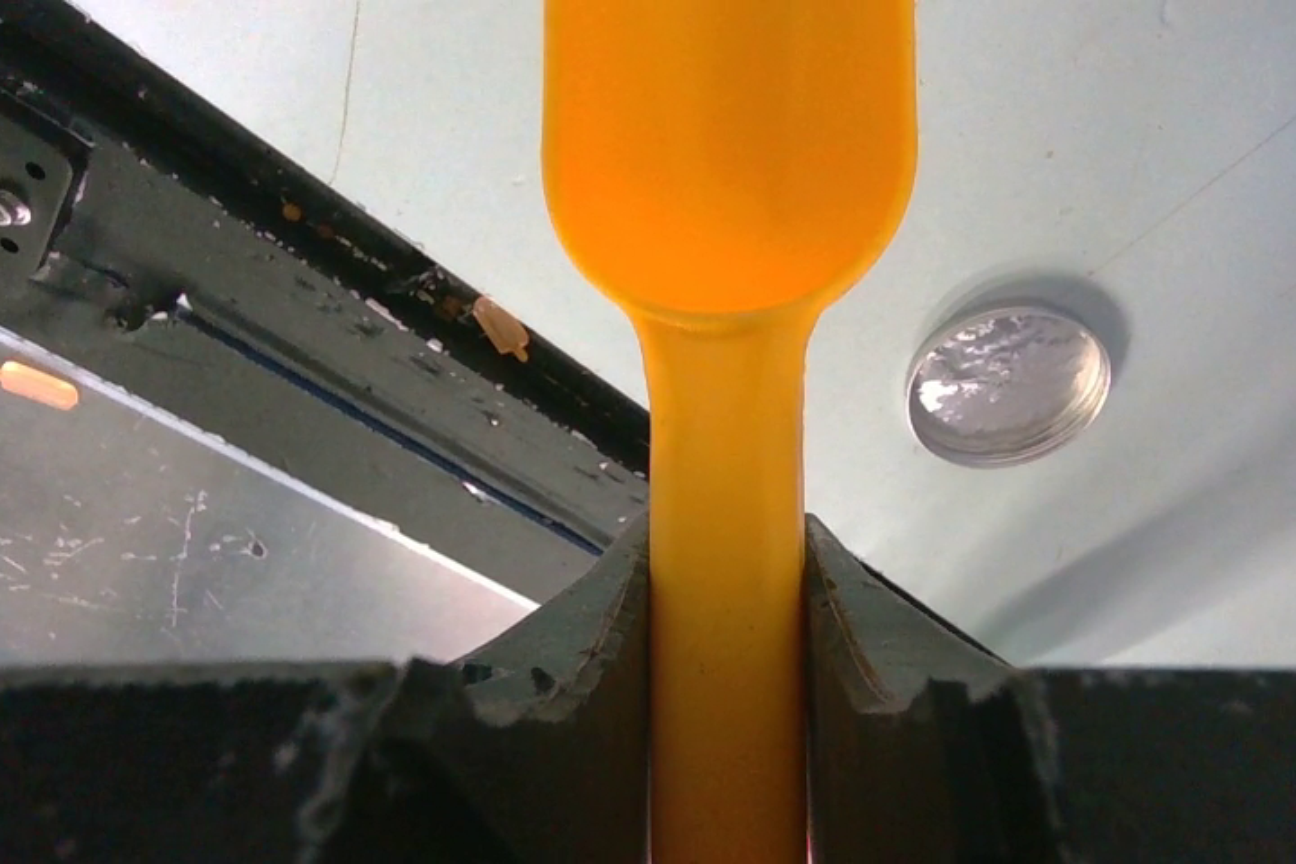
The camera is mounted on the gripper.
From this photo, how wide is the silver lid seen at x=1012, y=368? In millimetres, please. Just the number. 87
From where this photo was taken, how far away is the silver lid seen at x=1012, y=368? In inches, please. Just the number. 13.2
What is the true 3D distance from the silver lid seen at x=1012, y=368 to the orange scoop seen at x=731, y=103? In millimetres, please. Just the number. 265
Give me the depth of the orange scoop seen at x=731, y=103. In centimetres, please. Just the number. 10.1
